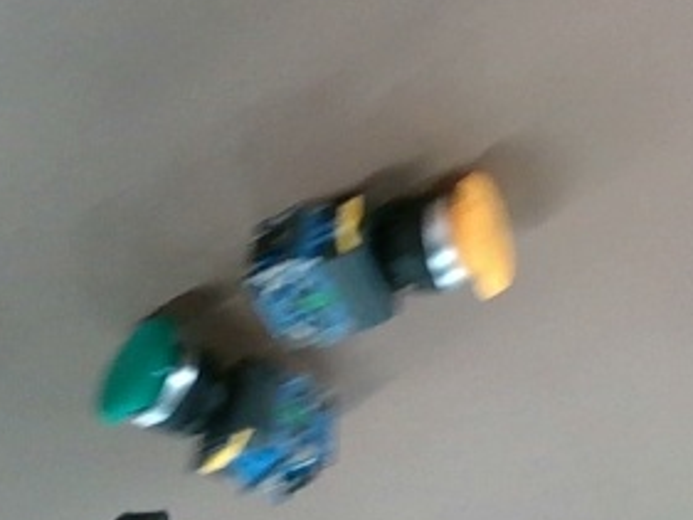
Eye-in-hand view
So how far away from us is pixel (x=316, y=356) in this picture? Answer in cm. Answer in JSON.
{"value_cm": 37}

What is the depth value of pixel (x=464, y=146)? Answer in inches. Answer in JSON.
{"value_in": 12}

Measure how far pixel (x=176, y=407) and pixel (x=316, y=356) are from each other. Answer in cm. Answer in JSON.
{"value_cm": 5}

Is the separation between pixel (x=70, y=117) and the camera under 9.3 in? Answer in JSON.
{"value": false}

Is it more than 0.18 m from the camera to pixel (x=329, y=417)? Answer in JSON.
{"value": true}

